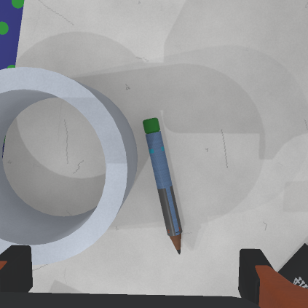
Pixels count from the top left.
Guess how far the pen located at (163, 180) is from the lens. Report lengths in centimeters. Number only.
19.1
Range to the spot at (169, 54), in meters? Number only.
0.193
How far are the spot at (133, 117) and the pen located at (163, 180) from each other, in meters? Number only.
0.044
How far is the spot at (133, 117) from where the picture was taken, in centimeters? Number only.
19.8
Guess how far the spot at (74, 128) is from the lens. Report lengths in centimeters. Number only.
20.1
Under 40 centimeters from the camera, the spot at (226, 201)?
Yes
